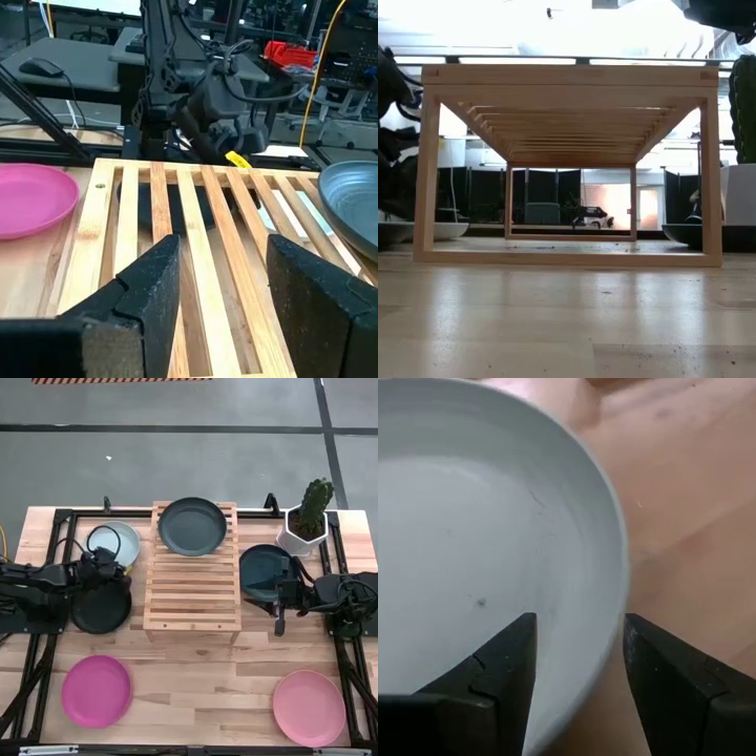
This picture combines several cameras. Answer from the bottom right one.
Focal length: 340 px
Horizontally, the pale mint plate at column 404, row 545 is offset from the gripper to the left.
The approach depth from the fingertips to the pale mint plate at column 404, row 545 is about 56 millimeters.
